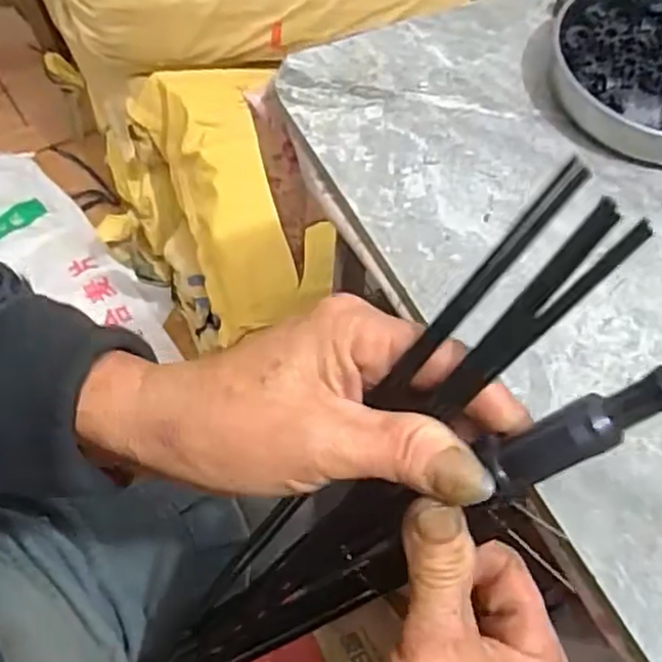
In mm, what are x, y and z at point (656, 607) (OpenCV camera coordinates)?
(143, 122, 286)

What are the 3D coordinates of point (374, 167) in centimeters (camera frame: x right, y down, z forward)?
(2.6, -9.0, 42.1)

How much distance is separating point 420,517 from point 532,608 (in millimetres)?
56

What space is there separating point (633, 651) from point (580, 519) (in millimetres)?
62

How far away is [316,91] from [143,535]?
0.32 meters

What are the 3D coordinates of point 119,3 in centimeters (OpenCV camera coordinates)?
(-29.0, -43.7, 104.5)

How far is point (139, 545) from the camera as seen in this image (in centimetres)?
48.0

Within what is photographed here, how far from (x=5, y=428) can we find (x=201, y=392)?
0.07m

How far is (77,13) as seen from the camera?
1090 millimetres

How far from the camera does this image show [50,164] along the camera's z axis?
1533 mm

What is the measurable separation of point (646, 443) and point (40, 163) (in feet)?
4.85

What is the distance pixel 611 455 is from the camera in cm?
32.4

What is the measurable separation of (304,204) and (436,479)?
0.38 meters

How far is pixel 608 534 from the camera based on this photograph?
0.997ft

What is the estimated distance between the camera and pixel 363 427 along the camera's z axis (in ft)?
0.74

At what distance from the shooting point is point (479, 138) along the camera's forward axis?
0.43 metres

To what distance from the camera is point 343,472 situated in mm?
225

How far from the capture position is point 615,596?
0.29 meters
